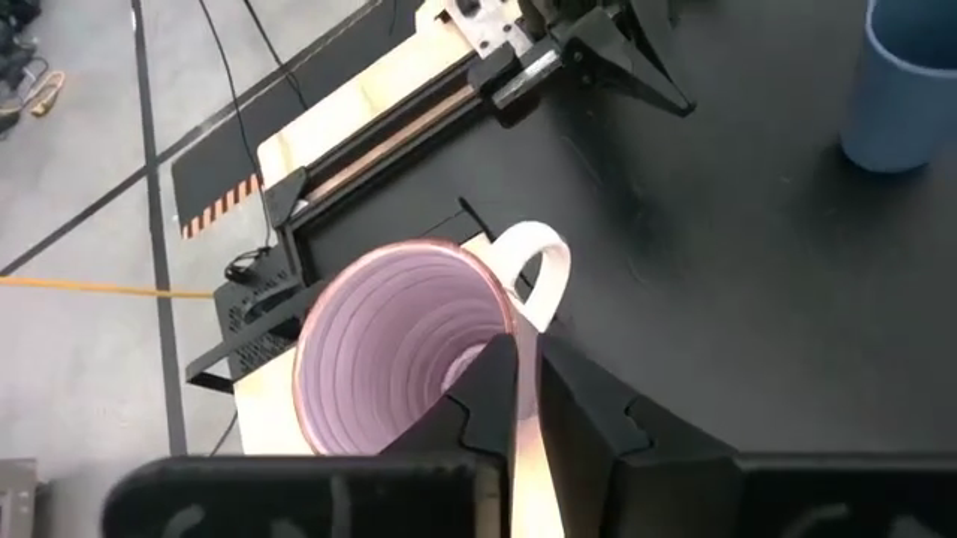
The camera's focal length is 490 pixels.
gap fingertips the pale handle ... 83 mm
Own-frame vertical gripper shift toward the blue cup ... up
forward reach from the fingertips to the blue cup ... 223 mm
